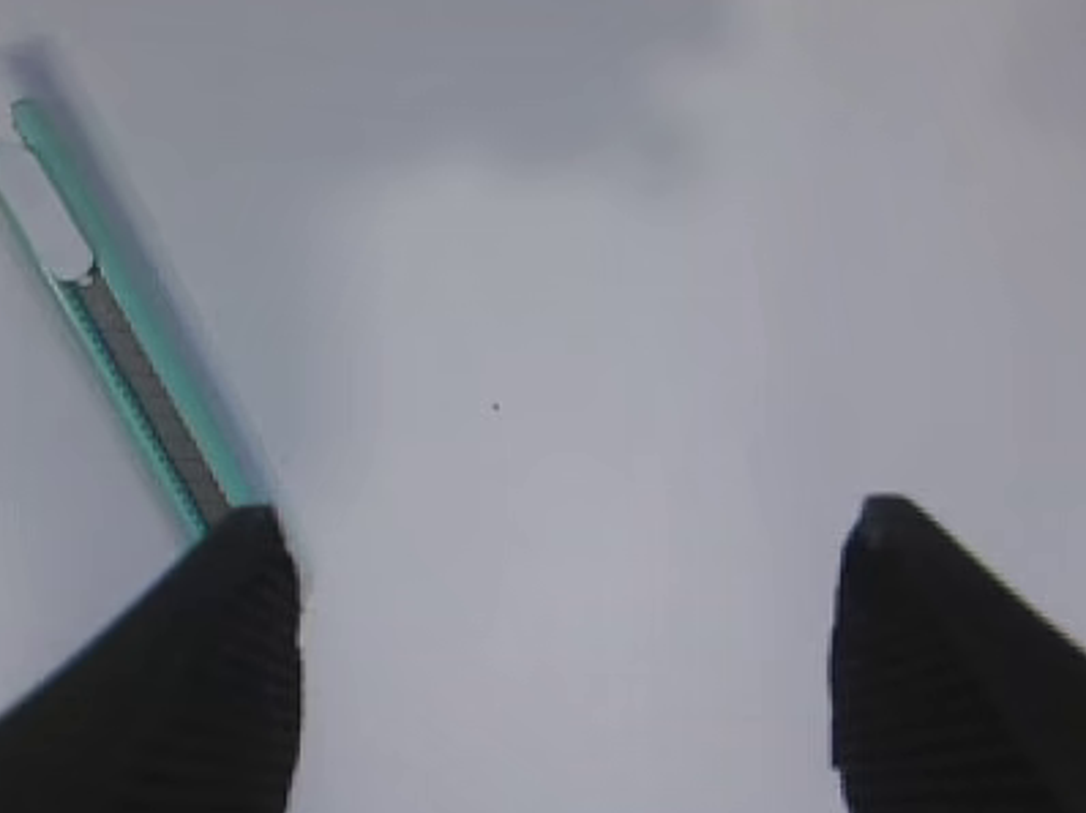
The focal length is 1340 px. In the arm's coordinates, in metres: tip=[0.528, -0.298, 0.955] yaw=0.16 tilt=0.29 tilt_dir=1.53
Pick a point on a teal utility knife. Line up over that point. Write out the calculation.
Teal utility knife: pixel (42, 189)
Where the gripper would land: (497, 268)
Error right in the picture ≈ -0.089 m
Error up in the picture ≈ 0.018 m
Picture right, in the arm's axes = (cos(yaw), sin(yaw)) = (cos(0.16), sin(0.16)) = (0.987, 0.159)
Picture up, in the arm's axes = (-sin(yaw), cos(yaw)) = (-0.159, 0.987)
Move = error right × picture right + error up × picture up = -0.089 × (0.987, 0.159) + 0.018 × (-0.159, 0.987) = (-0.091, 0.004) m
New position = tip + move = (0.528, -0.298) + (-0.091, 0.004) = (0.437, -0.294) m
Length of the move = √((-0.091)² + 0.004²) = 0.091 m
Lined up already (within 0.02 m)? 0.091 ≥ 0.02, so no
